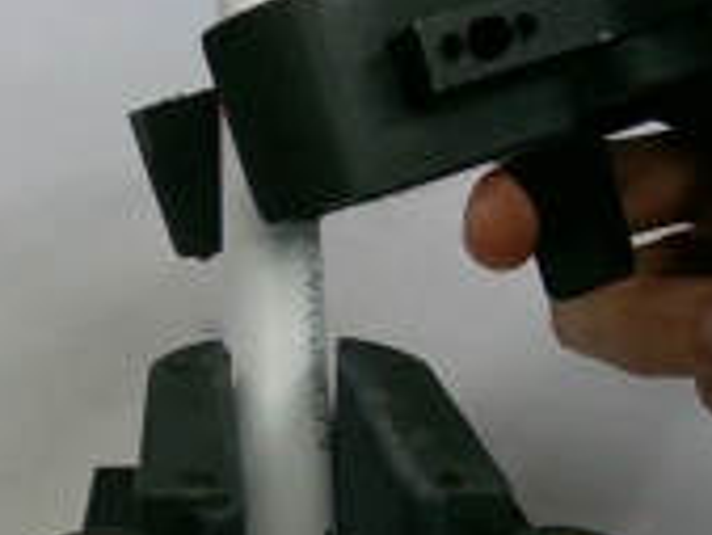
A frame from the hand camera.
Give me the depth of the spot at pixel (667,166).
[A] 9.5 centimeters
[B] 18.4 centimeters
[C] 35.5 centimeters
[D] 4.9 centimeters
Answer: B
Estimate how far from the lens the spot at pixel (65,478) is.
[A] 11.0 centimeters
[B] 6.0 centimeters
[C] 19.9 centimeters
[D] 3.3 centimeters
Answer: C
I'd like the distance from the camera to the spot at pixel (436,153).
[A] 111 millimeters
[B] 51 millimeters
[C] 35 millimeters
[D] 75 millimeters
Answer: A
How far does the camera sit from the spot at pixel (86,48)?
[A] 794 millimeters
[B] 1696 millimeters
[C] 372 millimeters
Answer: C
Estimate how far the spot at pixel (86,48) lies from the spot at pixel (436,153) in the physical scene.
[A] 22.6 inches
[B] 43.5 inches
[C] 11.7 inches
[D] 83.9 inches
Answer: C
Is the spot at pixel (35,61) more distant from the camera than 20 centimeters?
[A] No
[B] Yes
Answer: B
